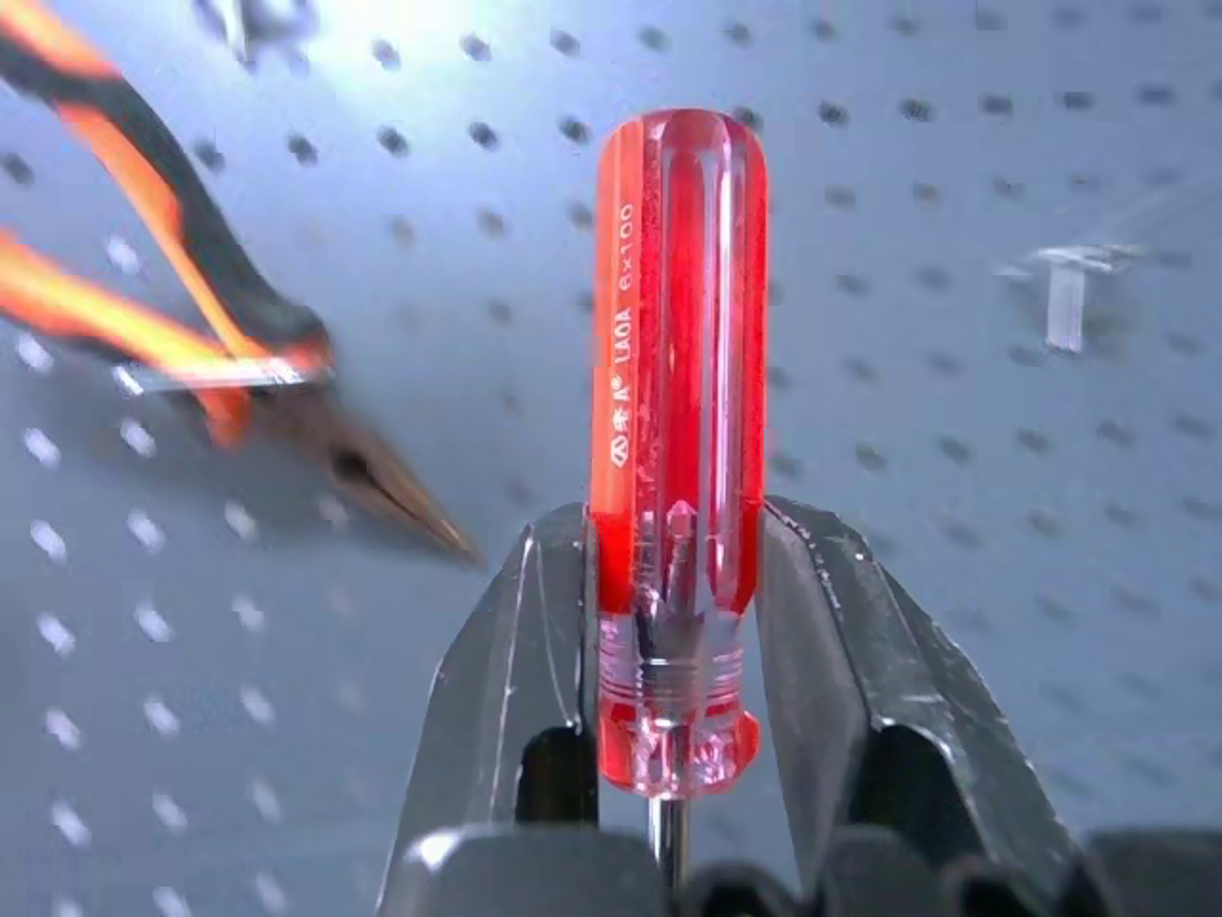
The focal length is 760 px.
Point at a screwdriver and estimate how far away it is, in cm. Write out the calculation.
Location: (680, 281)
Edges: (590, 495), (762, 499)
Size in pixels = √((762 - 590)² + (499 - 495)²) = 172 px
Physical size ≈ 2.3 cm
Distance from the camera = focal length · physical size / size in pixels = 760 · 2.3 / 172 = 10.2 cm
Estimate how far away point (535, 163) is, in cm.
18.5
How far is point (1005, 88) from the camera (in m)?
0.203
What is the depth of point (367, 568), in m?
0.170
